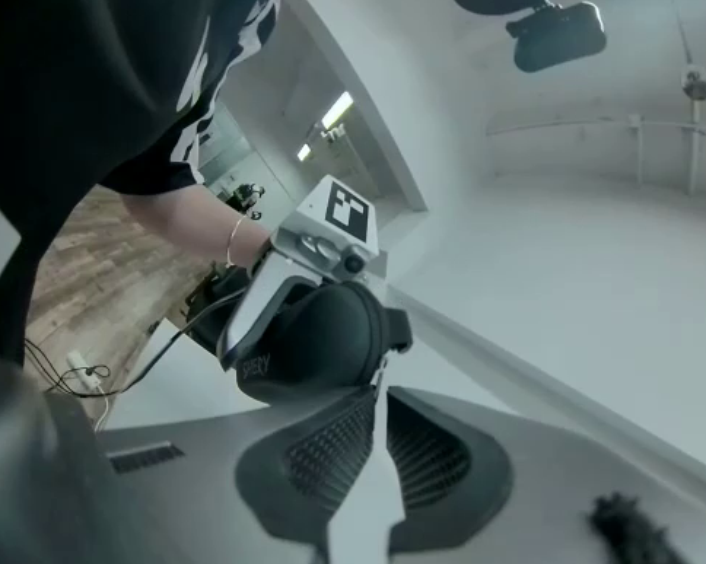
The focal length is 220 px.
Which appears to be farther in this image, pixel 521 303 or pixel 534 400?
pixel 521 303

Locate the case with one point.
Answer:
[314, 343]

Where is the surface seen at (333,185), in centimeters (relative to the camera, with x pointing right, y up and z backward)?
(-2.0, 9.1, -19.8)

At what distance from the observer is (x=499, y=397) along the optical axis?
76.5cm

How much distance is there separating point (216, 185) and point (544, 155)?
26.957 ft

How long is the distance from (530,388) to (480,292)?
1.806 ft

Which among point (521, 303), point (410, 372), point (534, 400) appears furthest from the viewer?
point (410, 372)

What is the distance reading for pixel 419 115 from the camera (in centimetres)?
139.3

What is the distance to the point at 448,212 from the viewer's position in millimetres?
1743

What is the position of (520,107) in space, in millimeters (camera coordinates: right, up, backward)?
(1371, 1497, -1231)

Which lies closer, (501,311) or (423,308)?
(501,311)

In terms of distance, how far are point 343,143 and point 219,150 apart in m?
5.741

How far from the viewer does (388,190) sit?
3992mm

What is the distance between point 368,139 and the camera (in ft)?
10.972

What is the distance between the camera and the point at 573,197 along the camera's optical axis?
100.7cm

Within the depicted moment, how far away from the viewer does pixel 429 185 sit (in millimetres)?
1640

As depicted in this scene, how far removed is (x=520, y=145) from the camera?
140.1 cm

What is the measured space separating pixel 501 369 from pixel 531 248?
725 mm
